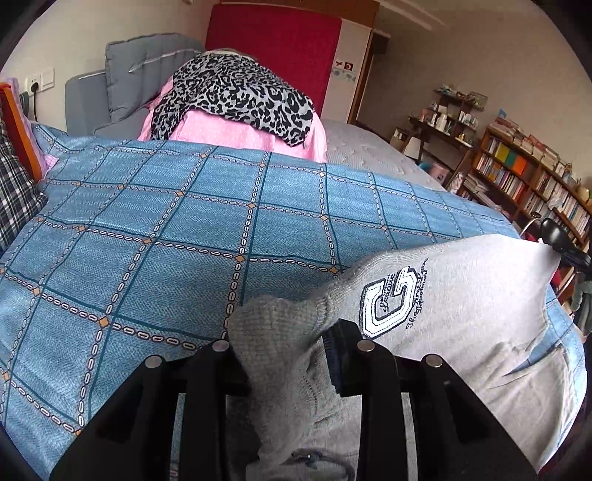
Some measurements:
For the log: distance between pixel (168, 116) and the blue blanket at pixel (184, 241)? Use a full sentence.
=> The actual distance between pixel (168, 116) and the blue blanket at pixel (184, 241) is close to 84.0 centimetres.
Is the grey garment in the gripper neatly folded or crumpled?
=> Crumpled
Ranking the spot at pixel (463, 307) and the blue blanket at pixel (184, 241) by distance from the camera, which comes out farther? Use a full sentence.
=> Of the spot at pixel (463, 307) and the blue blanket at pixel (184, 241), the camera is farther from the blue blanket.
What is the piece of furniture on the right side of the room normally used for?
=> Storing books
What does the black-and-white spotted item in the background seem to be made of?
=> It seems to be made of soft fabric.
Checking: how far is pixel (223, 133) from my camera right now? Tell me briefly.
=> Along the camera's viewing axis, pixel (223, 133) is 72.8 centimetres out.
